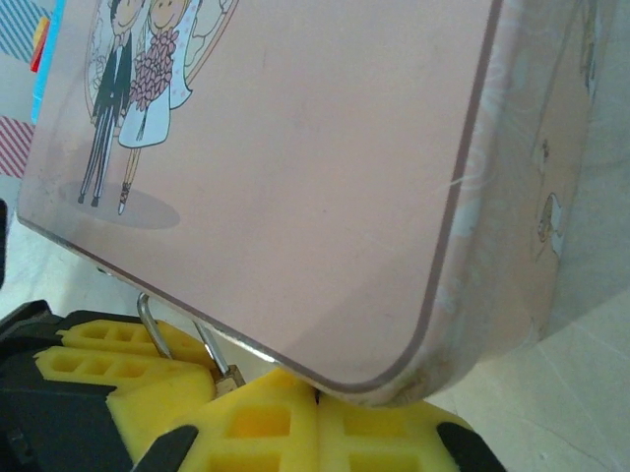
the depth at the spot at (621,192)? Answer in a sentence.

Judging by eye, the spot at (621,192) is 11.1 cm from the camera.

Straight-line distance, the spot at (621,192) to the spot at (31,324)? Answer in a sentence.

The 3D distance between the spot at (621,192) and the spot at (31,324) comes to 22.6 cm.

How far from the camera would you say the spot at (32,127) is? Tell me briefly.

The spot at (32,127) sits 60.9 cm from the camera.

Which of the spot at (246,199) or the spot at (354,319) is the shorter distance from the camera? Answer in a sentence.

Comparing how far the spot at (246,199) and the spot at (354,319) are from the camera, the nearer is the spot at (354,319).

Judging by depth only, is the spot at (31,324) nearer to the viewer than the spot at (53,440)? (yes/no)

No

